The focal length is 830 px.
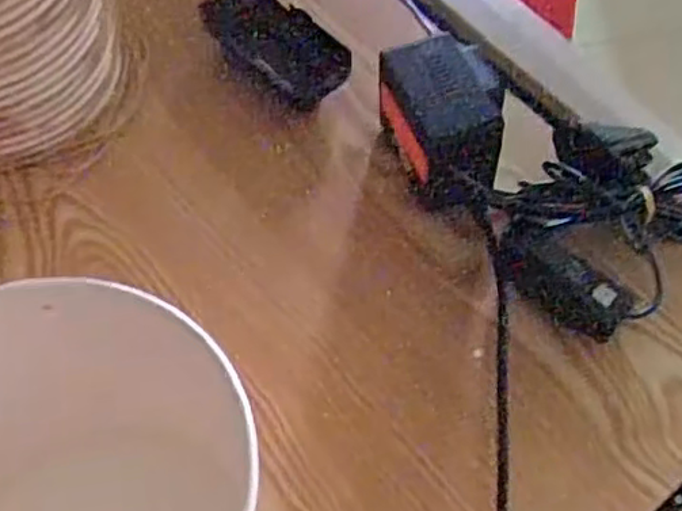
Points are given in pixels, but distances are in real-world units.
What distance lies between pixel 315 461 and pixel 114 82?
0.286m

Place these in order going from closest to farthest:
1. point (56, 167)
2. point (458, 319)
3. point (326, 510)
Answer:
point (326, 510) → point (458, 319) → point (56, 167)

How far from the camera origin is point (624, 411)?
44.0 cm

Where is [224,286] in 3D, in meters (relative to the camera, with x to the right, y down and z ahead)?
(-0.068, 0.018, 0.491)

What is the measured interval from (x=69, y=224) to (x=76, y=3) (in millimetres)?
128

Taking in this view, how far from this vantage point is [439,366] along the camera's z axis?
1.512 ft

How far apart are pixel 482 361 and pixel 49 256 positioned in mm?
256

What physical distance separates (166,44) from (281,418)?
275 mm

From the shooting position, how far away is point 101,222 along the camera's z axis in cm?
50.7

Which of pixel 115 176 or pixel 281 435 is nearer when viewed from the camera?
pixel 281 435

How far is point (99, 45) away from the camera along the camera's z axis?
1.732ft

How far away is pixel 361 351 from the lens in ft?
1.539

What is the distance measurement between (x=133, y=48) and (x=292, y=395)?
10.53 inches

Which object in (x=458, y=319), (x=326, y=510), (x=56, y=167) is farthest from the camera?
(x=56, y=167)

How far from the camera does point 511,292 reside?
46.2cm

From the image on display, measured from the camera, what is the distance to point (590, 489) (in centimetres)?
42.1

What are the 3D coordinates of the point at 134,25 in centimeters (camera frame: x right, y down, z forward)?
(-14.0, -15.7, 57.6)

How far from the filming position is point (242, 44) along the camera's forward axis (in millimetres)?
560

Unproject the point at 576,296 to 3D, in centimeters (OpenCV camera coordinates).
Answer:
(13.1, 2.3, 45.8)

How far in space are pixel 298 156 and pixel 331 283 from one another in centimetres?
9.3

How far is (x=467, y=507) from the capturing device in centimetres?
42.0

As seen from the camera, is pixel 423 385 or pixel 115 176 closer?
pixel 423 385

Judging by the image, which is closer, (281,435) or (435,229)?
(281,435)
